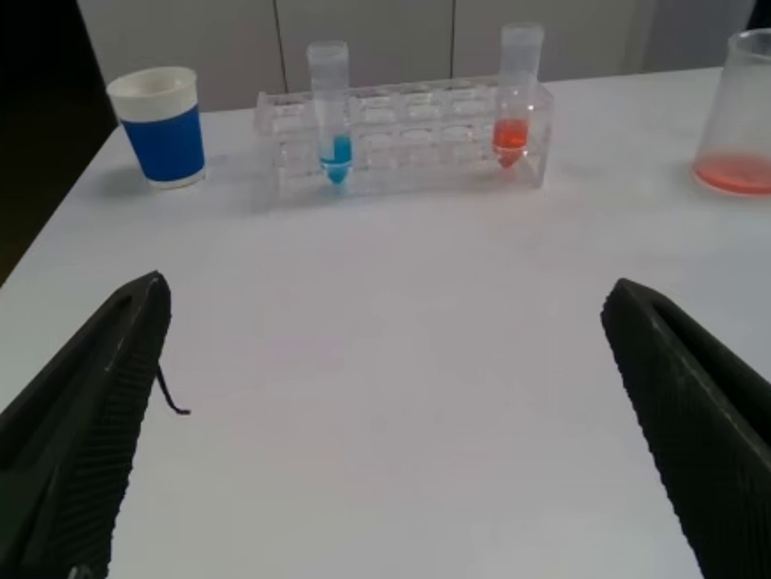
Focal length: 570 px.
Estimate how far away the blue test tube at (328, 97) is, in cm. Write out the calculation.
Physical size ≈ 10.7 cm
Endpoints: (326, 41), (332, 180)
Apparent size = √((332 - 326)² + (180 - 41)²) = 139 px
Distance from the camera = focal length · physical size / apparent size = 570 · 10.7 / 139 = 43.9 cm
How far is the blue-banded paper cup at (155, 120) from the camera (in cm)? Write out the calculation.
Physical size ≈ 10.7 cm
Endpoints: (150, 70), (162, 187)
Apparent size = √((162 - 150)² + (187 - 70)²) = 118 px
Distance from the camera = focal length · physical size / apparent size = 570 · 10.7 / 118 = 51.7 cm
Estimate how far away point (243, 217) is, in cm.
48.8
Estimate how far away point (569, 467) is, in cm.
27.9
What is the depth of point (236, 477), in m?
0.29
